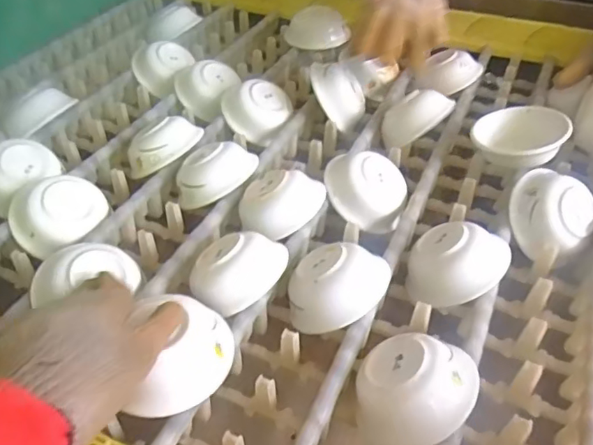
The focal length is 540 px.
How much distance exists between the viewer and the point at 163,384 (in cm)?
42.6

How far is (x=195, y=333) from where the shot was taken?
1.488 feet

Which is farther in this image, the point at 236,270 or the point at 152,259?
the point at 152,259

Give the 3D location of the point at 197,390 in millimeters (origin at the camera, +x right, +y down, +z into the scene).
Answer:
(-81, 138, 448)

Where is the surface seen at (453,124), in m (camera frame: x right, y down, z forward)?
(0.225, -0.141, 0.784)

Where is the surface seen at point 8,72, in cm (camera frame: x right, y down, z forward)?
(-49.8, -26.0, 94.1)

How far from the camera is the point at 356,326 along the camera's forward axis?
51.3cm

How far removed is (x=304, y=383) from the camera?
1.714 ft

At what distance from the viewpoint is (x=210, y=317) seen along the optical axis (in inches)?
18.88

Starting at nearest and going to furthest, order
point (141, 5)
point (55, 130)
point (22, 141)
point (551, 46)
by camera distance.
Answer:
point (22, 141) < point (55, 130) < point (551, 46) < point (141, 5)

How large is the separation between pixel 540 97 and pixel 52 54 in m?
0.843

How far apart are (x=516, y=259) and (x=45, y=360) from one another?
0.490 meters

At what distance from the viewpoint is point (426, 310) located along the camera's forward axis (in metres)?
0.528

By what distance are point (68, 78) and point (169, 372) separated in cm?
66.7

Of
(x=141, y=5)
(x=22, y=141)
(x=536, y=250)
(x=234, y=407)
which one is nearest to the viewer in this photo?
(x=234, y=407)

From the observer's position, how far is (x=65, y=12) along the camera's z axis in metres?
1.022

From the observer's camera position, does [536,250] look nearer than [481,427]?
No

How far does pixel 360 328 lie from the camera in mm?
509

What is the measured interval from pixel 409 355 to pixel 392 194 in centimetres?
24.2

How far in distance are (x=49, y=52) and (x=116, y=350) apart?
80.2 centimetres

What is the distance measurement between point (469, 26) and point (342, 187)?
507 millimetres

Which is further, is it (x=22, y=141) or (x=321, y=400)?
(x=22, y=141)

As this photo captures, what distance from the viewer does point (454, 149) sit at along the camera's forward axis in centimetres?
80.7
